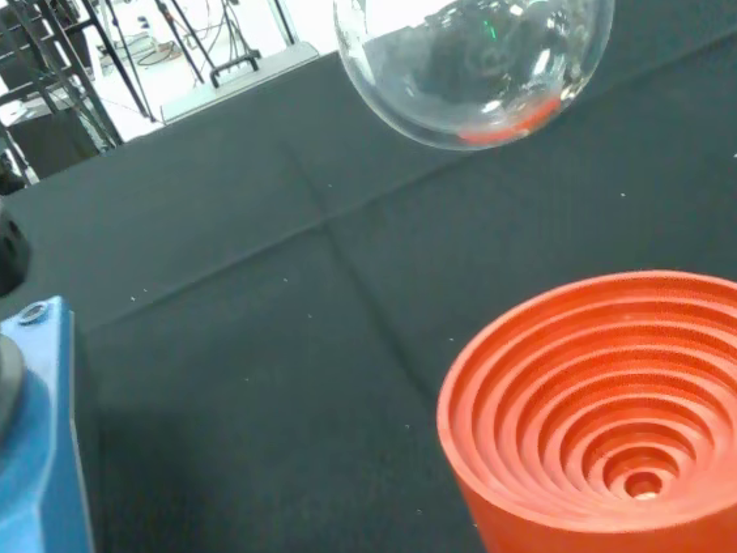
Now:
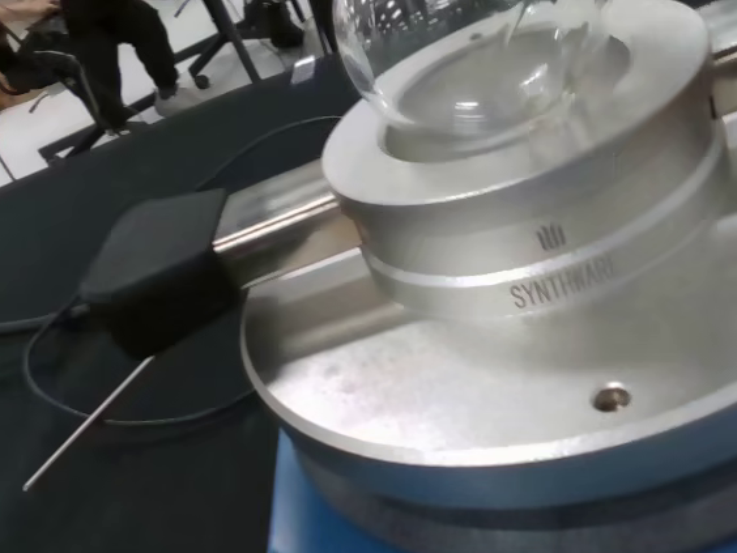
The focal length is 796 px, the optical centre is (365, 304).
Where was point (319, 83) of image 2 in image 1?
out of view
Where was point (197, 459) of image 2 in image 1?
out of view
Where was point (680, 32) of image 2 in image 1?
out of view
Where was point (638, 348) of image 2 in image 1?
out of view
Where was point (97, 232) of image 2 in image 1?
out of view
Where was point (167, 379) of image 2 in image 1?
out of view
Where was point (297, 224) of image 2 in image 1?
out of view
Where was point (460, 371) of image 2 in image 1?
out of view
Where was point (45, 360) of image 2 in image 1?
out of view
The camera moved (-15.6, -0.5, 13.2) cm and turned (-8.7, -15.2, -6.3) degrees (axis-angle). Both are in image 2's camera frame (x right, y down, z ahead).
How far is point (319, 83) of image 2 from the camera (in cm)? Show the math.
Match in image 1: out of view, so can't triangulate
Depth ≈ 59.9 cm
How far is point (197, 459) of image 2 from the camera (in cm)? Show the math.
Match in image 1: out of view, so can't triangulate
Depth ≈ 30.5 cm
